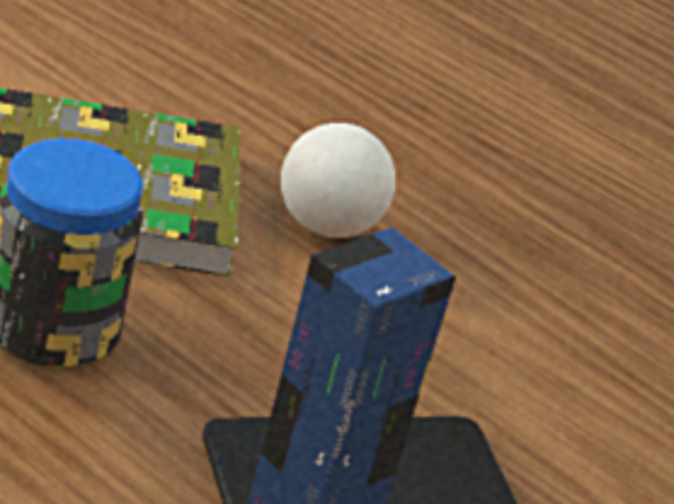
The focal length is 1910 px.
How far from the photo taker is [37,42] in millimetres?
1242

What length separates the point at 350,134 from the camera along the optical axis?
1.097 m

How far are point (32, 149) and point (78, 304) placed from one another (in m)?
0.082

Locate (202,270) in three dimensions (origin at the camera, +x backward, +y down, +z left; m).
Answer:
(-1.071, 0.010, 0.076)

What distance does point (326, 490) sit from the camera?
79.7 cm

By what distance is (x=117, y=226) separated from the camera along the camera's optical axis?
0.934 metres

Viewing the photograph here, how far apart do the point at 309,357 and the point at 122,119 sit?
1.325 ft

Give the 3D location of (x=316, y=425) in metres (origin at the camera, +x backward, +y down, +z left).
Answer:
(-0.788, 0.071, 0.008)

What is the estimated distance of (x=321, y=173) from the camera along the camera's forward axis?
108.5cm

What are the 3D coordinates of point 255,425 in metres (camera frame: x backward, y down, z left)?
(-0.960, 0.087, 0.041)

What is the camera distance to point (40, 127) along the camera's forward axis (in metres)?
1.120

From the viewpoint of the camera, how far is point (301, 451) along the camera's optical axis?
800 millimetres

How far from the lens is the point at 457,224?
1.169m

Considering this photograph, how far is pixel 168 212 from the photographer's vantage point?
3.530 feet
